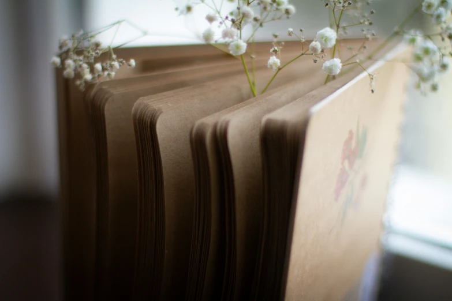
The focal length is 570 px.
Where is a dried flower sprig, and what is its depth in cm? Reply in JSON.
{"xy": [89, 55], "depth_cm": 31.7}
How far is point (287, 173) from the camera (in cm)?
25.5
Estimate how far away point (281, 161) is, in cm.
25.4
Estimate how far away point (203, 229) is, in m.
0.28
